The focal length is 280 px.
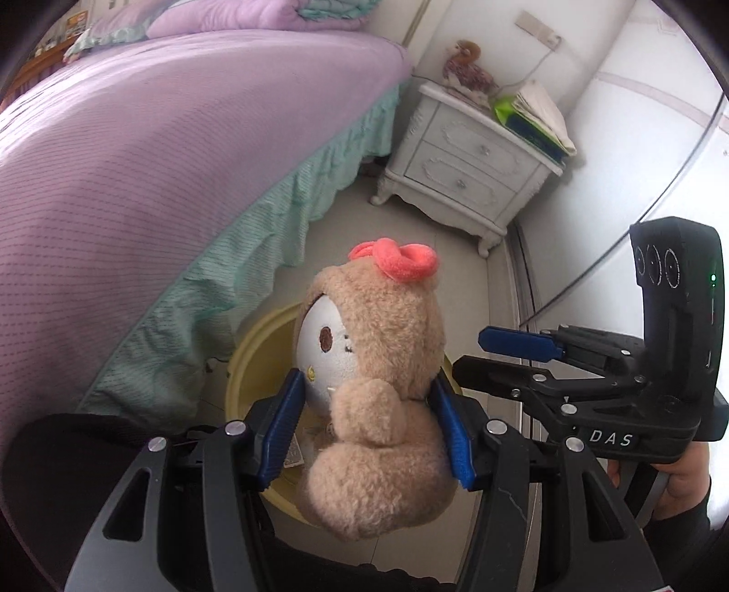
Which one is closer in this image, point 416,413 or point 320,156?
point 416,413

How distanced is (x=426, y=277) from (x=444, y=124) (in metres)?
0.788

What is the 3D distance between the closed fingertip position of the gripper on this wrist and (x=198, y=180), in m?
0.184

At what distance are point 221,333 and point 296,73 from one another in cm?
34.3

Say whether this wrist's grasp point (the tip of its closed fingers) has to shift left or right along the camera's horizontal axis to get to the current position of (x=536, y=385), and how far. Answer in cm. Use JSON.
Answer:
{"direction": "right", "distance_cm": 7.9}

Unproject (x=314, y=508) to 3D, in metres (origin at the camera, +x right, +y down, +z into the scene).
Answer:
(-0.014, 0.056, 0.061)

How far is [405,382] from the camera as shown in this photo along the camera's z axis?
3.49 inches

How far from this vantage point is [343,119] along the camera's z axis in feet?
1.366

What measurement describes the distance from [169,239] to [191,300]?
0.278 ft

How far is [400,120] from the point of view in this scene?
2.451ft

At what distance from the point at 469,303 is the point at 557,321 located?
1.005ft

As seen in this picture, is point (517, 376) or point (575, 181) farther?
point (575, 181)

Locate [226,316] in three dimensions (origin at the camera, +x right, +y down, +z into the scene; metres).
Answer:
(-0.179, 0.015, 0.328)

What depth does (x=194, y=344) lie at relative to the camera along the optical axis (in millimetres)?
288

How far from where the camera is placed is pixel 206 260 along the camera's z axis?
0.236m

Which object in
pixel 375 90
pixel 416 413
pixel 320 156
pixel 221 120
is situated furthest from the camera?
pixel 375 90

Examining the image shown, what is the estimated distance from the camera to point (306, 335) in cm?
11.2

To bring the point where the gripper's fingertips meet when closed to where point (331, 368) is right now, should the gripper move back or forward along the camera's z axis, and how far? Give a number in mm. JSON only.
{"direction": "back", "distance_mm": 32}

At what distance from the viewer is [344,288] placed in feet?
0.332

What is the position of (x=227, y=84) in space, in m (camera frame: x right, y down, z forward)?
(-0.118, -0.188, 0.161)

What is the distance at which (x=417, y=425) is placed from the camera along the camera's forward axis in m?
0.083

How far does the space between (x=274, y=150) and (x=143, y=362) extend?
0.257 metres

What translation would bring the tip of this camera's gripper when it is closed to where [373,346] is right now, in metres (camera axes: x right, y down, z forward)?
(0.003, -0.021, -0.040)

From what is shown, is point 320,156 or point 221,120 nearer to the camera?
point 221,120

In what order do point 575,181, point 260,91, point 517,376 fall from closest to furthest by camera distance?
1. point 517,376
2. point 260,91
3. point 575,181

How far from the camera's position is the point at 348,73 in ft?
1.126

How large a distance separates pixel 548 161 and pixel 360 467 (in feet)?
2.966
